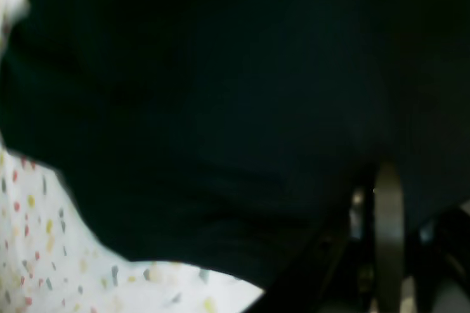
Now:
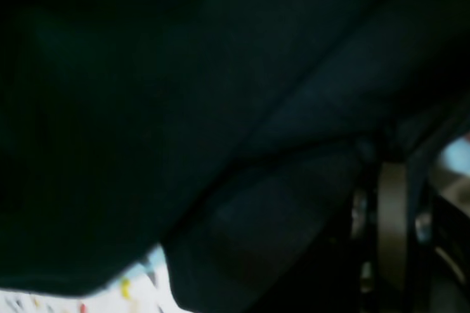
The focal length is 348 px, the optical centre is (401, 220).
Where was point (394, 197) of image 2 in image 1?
moved
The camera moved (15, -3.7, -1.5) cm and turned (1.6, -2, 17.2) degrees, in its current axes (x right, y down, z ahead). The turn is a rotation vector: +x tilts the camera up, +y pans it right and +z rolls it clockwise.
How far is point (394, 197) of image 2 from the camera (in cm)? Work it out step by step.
In image 1: it moved, so can't triangulate
Depth ≈ 9.3 cm
